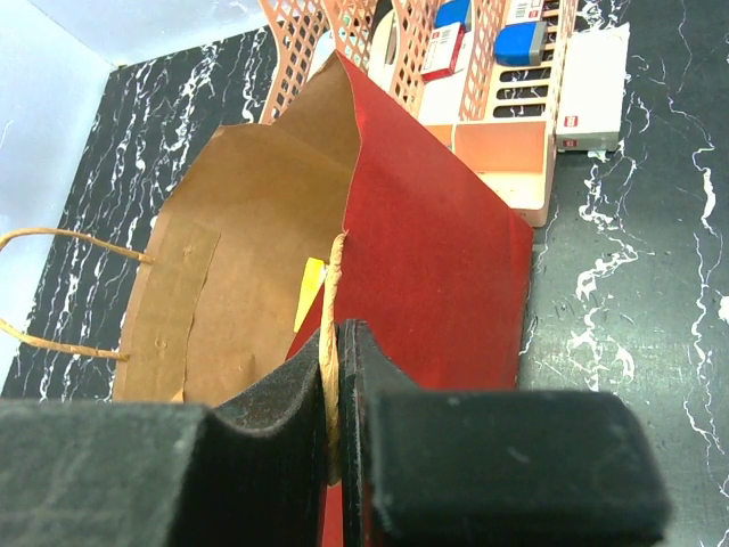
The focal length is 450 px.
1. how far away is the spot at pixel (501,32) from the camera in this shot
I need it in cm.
50.2cm
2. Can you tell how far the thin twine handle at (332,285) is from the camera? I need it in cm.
14.7cm
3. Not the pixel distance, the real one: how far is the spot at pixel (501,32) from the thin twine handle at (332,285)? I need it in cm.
48.1cm
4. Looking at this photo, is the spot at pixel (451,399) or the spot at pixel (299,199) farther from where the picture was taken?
the spot at pixel (299,199)
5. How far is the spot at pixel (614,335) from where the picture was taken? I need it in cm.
38.7cm
